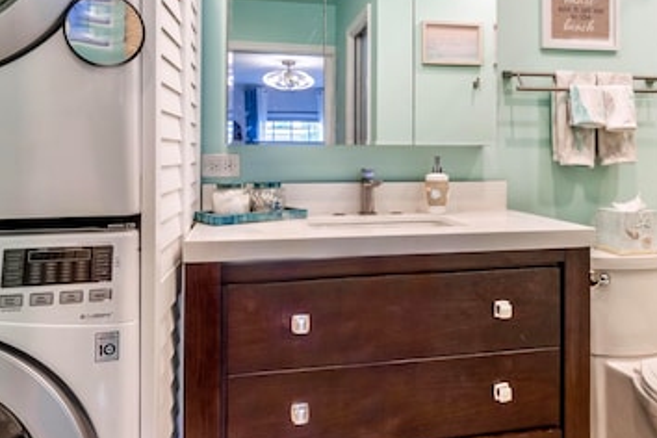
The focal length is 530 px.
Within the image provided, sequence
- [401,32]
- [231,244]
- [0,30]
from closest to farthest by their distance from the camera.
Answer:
[0,30] → [231,244] → [401,32]

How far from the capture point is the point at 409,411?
1.36 metres

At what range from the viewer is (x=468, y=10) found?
1.83 m

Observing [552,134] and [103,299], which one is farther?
[552,134]

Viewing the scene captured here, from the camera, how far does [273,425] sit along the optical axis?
132 centimetres

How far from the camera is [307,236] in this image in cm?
130

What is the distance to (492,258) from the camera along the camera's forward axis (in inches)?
53.6

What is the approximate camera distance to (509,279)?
4.50ft

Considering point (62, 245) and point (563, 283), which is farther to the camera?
point (563, 283)

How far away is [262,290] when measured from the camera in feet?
4.19

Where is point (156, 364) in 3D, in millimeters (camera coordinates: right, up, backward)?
(-330, -278, -1100)

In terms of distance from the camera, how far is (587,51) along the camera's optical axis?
1945 millimetres

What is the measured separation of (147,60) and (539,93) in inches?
59.9

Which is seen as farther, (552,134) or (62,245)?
(552,134)

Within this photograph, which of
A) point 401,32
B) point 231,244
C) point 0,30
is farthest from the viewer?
point 401,32

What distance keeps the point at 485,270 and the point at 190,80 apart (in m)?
0.97

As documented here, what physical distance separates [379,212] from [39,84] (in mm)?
1169

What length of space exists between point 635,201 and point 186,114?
1555 millimetres

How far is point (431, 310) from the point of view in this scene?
1345 millimetres

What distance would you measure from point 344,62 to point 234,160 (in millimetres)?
507

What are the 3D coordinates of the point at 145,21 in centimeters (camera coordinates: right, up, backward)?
(-34, 38, -99)

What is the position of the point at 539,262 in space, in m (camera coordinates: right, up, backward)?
(0.57, -0.11, -1.38)

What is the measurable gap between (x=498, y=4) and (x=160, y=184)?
1.47m
